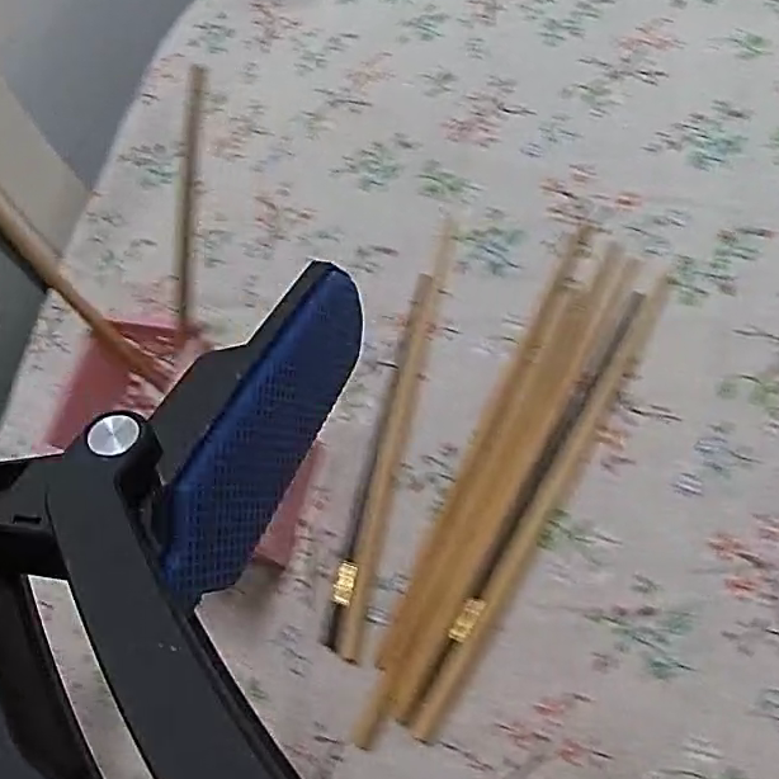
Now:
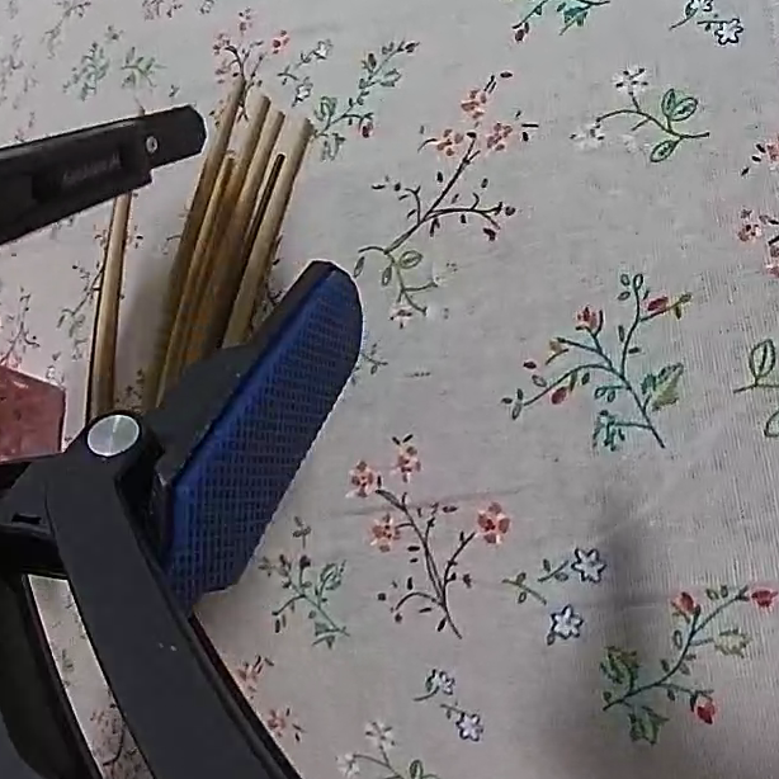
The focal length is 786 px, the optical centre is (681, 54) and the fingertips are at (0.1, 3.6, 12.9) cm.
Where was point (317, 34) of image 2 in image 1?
[668, 204]
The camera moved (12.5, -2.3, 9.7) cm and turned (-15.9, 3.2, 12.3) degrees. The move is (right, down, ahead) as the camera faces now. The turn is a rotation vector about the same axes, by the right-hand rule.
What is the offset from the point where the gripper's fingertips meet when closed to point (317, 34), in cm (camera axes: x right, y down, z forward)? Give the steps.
In image 1: (668, 204)
Lens distortion: too large to triangulate
Estimated depth: about 29.4 cm
Right of the camera: about -14.7 cm
Down from the camera: about -0.8 cm
Offset = (right, down, depth) - fingertips = (-14.7, -0.8, 29.4) - (0.1, 3.6, 12.9) = (-14.8, -4.4, 16.5) cm
Would the fingertips close on that exact spot? no
